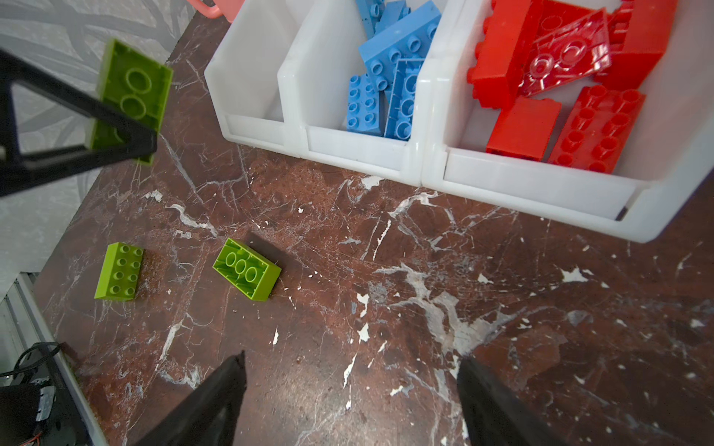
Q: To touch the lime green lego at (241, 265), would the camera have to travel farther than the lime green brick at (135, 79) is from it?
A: yes
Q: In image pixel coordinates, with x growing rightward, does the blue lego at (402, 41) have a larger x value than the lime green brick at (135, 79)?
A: yes
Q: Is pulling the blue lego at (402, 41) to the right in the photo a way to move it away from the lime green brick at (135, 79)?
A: yes
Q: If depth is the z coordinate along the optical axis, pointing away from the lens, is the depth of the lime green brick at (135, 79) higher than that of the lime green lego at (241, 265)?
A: no
